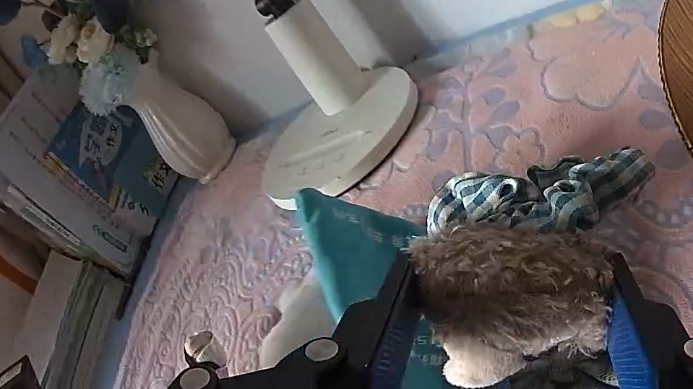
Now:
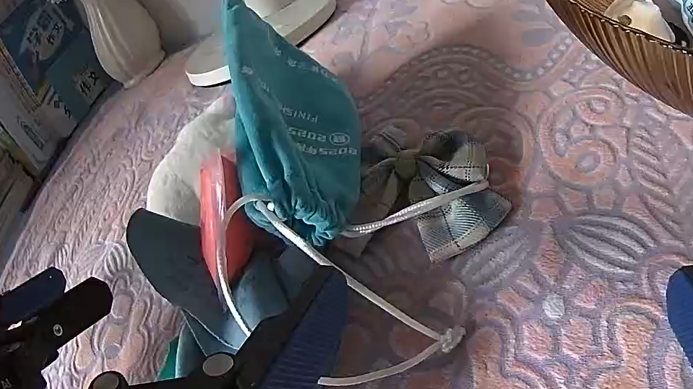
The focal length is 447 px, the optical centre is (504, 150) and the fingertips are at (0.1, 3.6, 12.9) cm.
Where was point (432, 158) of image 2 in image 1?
[591, 365]
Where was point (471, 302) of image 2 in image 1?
out of view
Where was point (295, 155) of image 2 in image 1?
out of view
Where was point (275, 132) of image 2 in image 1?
out of view
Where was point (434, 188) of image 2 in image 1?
out of view
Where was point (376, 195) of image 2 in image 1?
out of view
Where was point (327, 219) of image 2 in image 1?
out of view
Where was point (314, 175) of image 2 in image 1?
out of view
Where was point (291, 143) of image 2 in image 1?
out of view
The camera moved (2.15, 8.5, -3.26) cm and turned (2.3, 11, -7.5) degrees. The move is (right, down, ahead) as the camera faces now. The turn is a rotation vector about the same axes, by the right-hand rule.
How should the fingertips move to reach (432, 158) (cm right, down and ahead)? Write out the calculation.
Match in image 1: (591, 365)
Lens distortion: too large to triangulate
Depth by eye ≈ 18.2 cm
Right of the camera = (x - centre x) * depth / focal length = (432 - 504) * 18.2 / 447 = -2.9 cm
Down from the camera = (y - centre y) * depth / focal length = (158 - 150) * 18.2 / 447 = 0.3 cm
From the fingertips = (right, down, depth) - fingertips = (-2.9, 0.3, 18.2) - (0.1, 3.6, 12.9) = (-3.0, -3.3, 5.3) cm
Would the fingertips close on that exact spot? no
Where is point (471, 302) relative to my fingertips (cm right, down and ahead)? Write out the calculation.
Match in image 1: out of view, so can't triangulate
Depth by eye ≈ 15.0 cm
Right of the camera ≈ -1.1 cm
Down from the camera ≈ 5.3 cm
From the fingertips = (right, down, depth) - fingertips = (-1.1, 5.3, 15.0) - (0.1, 3.6, 12.9) = (-1.2, 1.7, 2.1) cm
Would the fingertips close on that exact spot? no
